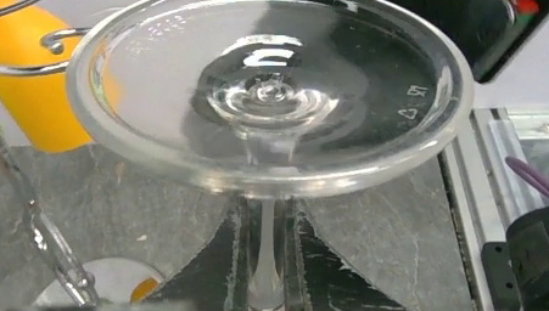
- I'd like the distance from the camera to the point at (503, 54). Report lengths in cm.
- About 15.1 cm from the camera.
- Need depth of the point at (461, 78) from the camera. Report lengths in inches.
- I'd say 3.4 in.
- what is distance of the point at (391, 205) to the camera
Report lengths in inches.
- It's roughly 22.4 in from the lens.
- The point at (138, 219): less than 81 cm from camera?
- Yes
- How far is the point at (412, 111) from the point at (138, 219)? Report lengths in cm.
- Close to 53.6 cm.
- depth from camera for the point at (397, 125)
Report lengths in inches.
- About 3.0 in from the camera.
